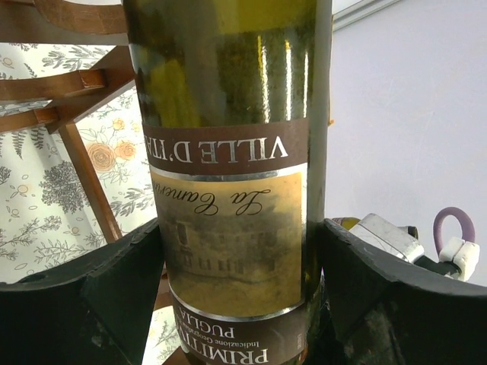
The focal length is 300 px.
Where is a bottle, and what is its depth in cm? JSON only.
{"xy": [232, 79], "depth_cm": 8.5}
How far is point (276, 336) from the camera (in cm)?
11.3
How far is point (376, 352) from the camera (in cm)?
8.1
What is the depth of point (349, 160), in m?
0.750
